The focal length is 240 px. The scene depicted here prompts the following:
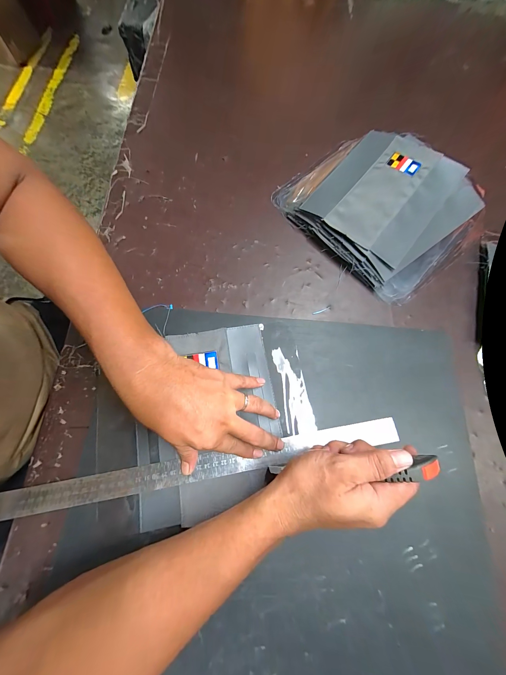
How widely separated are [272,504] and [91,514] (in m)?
0.211

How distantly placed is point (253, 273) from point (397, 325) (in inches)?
8.84

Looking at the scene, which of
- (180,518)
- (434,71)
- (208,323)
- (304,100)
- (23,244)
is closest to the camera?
(23,244)

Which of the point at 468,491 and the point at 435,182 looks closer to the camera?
the point at 468,491

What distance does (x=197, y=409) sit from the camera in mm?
230

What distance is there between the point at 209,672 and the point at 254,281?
0.433 metres

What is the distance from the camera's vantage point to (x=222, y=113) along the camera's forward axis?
0.916m

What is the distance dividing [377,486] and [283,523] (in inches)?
3.48

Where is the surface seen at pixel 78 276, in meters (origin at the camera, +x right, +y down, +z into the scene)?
(-0.173, -0.061, 0.240)

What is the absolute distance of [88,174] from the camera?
1425 mm

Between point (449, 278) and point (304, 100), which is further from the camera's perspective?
point (304, 100)

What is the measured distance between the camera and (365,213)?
377 mm

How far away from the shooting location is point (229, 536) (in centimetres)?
21.0

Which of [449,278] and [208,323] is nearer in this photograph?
[208,323]

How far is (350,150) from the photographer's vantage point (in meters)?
0.438

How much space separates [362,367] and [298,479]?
183 mm

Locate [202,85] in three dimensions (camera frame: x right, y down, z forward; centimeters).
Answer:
(-17.5, -86.9, 83.9)

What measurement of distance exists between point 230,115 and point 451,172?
906 mm

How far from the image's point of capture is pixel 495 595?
263mm

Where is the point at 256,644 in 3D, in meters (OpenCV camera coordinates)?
(0.003, 0.308, 0.243)

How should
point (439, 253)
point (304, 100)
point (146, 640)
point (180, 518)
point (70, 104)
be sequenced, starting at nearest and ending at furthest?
point (146, 640), point (180, 518), point (439, 253), point (304, 100), point (70, 104)

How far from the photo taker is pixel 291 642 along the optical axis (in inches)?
9.63

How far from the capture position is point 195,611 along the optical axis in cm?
19.4
